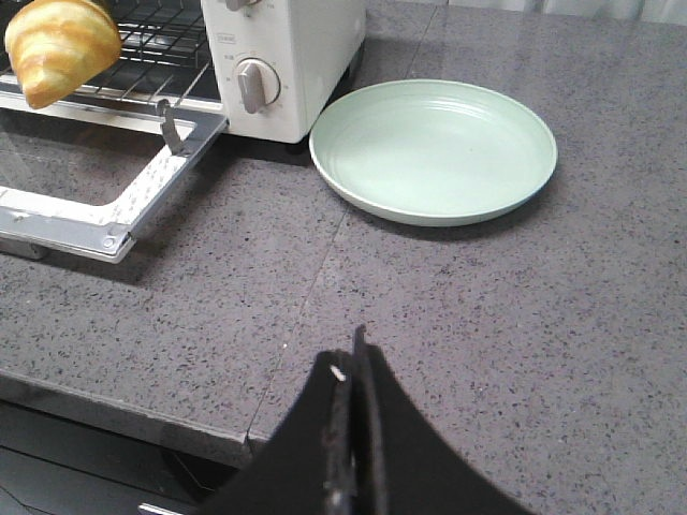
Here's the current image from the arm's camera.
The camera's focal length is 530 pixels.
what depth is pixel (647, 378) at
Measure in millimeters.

Roughly 300 mm.

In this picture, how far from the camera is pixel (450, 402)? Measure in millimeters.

Roughly 291 mm.

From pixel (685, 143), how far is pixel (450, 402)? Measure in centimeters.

Roughly 34.4 cm.

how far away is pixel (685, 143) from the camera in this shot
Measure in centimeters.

Roughly 46.4 cm.

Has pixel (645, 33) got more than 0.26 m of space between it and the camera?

Yes.

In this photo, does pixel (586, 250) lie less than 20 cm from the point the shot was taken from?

No.

